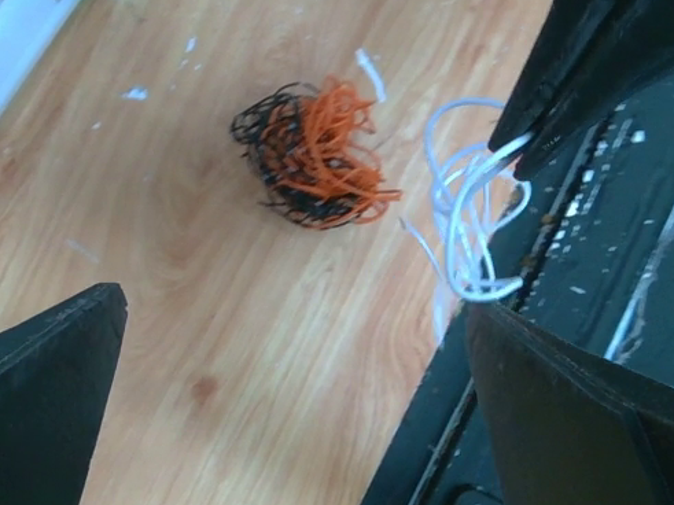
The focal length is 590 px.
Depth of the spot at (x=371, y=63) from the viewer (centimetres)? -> Approx. 35.1 centimetres.
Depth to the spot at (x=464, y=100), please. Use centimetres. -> Approx. 35.9 centimetres.
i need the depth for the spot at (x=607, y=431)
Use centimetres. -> Approx. 8.5 centimetres.
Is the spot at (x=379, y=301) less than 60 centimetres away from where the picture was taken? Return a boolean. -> True
